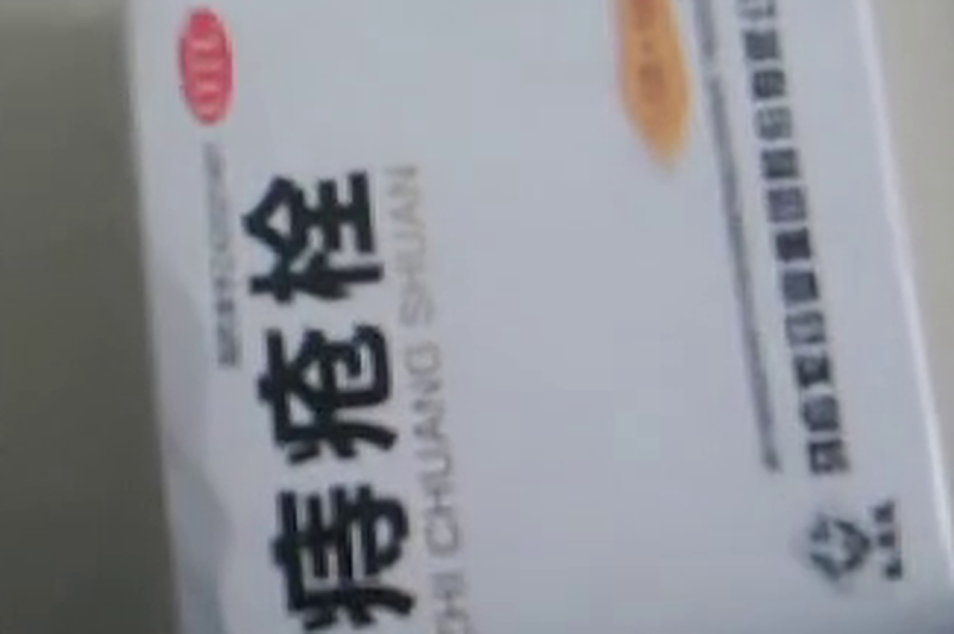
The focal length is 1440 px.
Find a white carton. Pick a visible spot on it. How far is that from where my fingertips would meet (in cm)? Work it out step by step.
Where the fingertips would meet: pixel (440, 592), depth ≈ 12.0 cm
White carton: pixel (547, 450), depth ≈ 9.7 cm
Forward = object depth - fingertip depth = 9.7 - 12.0 = -2.3 cm
Right of the fingertips ≈ 0.7 cm
Down from the fingertips ≈ -1.6 cm
Straight-line distance = √(forward² + right² + down²) = √((-2.3)² + 0.7² + (-1.6)²) = 2.9 cm
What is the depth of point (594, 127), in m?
0.100
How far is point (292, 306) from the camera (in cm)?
9.8
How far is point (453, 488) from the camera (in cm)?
9.6
